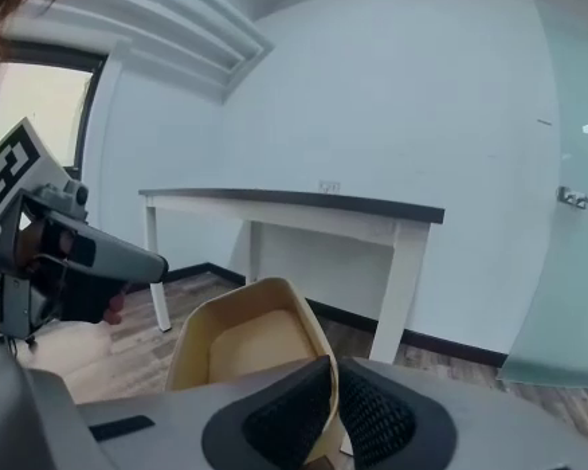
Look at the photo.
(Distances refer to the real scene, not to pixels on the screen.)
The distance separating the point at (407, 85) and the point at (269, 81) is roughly 1119 mm.
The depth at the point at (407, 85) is 974 mm.
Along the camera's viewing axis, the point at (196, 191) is 627 mm out.
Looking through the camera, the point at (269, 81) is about 1553 mm away.
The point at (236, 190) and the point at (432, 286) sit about 1108 mm from each other.
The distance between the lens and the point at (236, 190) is 519 mm.
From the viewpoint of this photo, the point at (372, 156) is 1136 mm away.
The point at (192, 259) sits 1970 mm from the camera.
